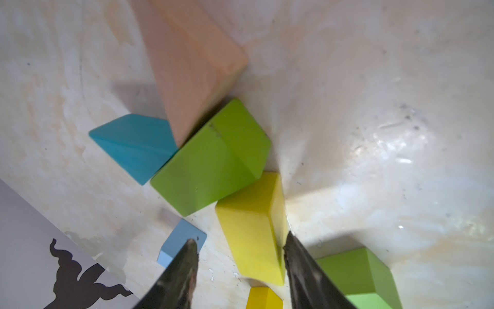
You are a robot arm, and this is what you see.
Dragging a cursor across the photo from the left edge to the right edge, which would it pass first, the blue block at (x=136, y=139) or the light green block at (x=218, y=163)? the blue block
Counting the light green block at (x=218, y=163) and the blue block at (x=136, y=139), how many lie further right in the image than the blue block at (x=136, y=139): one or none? one
